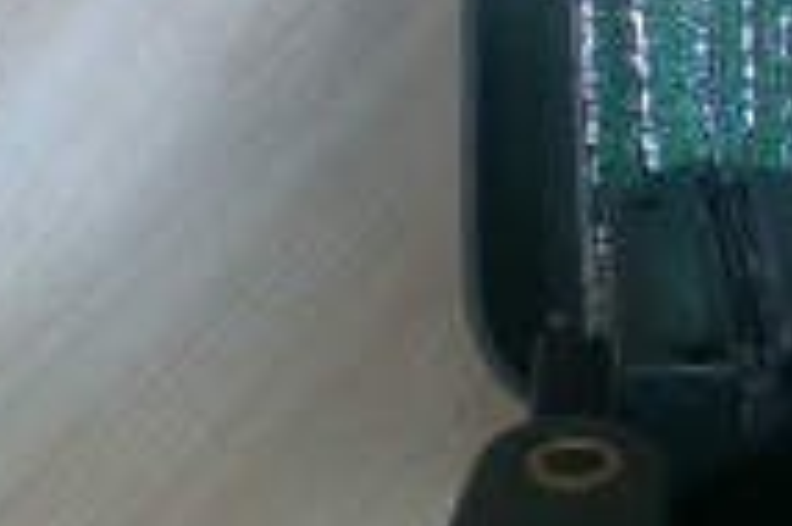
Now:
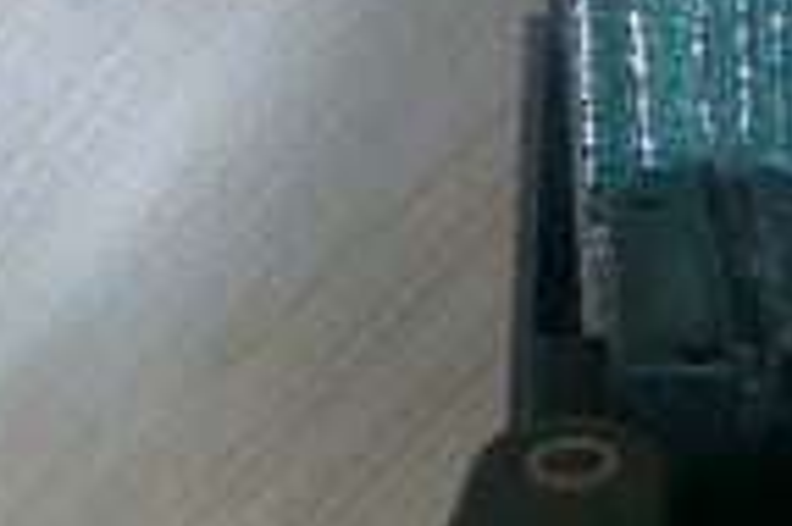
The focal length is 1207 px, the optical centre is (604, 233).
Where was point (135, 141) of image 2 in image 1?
out of view
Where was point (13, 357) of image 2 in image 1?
[70, 74]
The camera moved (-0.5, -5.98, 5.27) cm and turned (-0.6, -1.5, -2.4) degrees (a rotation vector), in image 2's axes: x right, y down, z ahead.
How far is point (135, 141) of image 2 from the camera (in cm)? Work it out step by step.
In image 1: out of view, so can't triangulate
Estimated depth ≈ 19.3 cm
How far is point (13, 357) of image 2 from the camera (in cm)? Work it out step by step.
In image 1: (70, 74)
Lens distortion: small
Without the rotation = (70, 74) rotated by (0.6, 1.5, 2.4) degrees = (114, 42)
Disparity in y = 42 - 357 = -315 px
Pixels from centre = 42 - 233 = -191 px
Depth = (focal length × move down - pixels from centre × move ahead) / disparity = (1207 × (-5.98) - (-191) × 5.27) / (-315) = (-7217.86 - (-1006.57)) / (-315) = -6211.29 / (-315) = 19.7 cm
